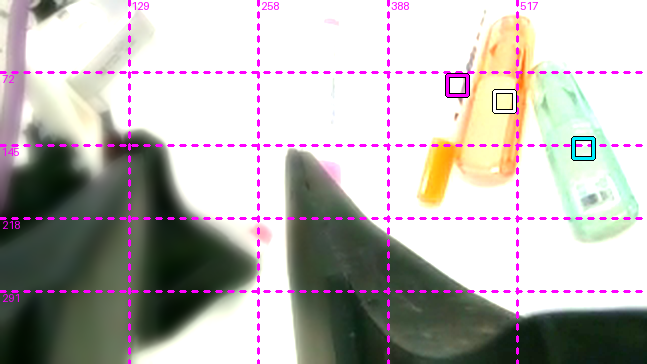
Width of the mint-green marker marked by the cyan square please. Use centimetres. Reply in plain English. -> About 2.5 cm, judging by the image.
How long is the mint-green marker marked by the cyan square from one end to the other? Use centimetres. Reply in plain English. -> 8.4 cm end to end.
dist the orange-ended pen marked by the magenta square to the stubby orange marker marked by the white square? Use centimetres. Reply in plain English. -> Roughly 3.2 cm.
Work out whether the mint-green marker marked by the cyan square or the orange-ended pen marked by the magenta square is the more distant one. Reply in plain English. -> The orange-ended pen is further away.
